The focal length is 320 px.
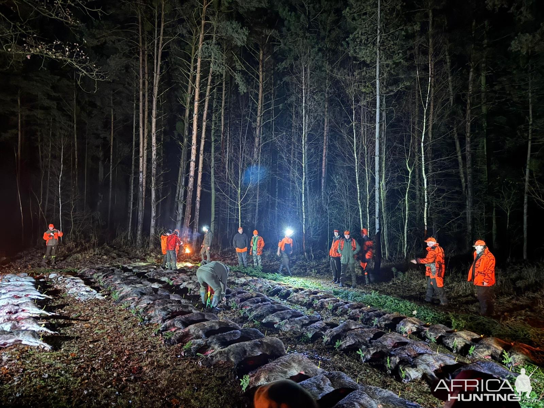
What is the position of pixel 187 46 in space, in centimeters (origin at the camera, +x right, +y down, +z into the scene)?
(-546, -1016, 2041)

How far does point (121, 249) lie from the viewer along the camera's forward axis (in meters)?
18.8

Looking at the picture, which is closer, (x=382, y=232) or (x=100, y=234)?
(x=382, y=232)

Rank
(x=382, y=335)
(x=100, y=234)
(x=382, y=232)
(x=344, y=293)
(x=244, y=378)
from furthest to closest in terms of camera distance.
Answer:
(x=100, y=234)
(x=382, y=232)
(x=344, y=293)
(x=382, y=335)
(x=244, y=378)

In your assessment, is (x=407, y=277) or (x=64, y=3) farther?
(x=407, y=277)

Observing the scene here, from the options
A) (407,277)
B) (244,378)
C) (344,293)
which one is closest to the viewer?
(244,378)

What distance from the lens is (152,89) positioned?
22344mm

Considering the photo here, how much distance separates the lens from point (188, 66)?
22109 mm

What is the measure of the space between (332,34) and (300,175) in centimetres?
1032

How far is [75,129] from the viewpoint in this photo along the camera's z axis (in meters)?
27.5

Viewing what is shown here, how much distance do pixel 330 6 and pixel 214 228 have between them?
17.9m

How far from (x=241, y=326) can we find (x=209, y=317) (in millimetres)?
755

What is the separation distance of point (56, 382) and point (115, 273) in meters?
7.46

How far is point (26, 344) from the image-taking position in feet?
17.1

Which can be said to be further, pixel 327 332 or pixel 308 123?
pixel 308 123

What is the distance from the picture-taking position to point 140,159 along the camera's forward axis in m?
20.2

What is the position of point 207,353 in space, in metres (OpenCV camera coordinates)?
(-1.08, 2.49, 5.27)

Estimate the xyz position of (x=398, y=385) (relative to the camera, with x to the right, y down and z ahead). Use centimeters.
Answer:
(188, 270, 469)

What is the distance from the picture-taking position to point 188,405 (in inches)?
155

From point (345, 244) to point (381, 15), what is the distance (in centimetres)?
1115

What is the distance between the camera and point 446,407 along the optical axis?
408cm

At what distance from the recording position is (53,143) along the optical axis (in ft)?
86.4

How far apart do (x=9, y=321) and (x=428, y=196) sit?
17292 mm
